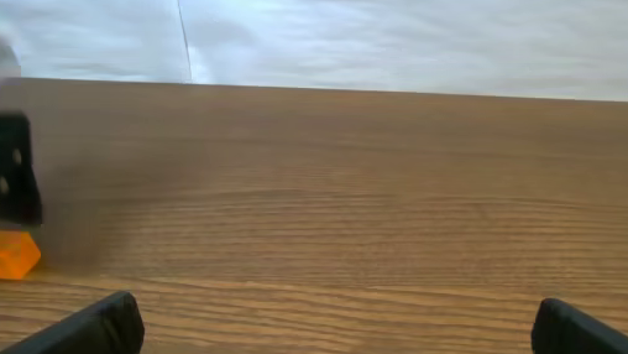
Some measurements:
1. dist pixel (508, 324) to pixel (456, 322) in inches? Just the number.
1.5
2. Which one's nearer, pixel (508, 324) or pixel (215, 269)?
pixel (508, 324)
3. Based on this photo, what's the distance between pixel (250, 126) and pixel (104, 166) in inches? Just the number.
6.9
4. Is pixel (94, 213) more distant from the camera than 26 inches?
Nope
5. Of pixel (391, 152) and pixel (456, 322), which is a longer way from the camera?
pixel (391, 152)
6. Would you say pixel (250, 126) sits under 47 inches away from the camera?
Yep
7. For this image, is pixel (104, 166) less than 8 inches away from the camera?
Nope
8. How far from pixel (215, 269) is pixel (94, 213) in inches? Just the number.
5.7
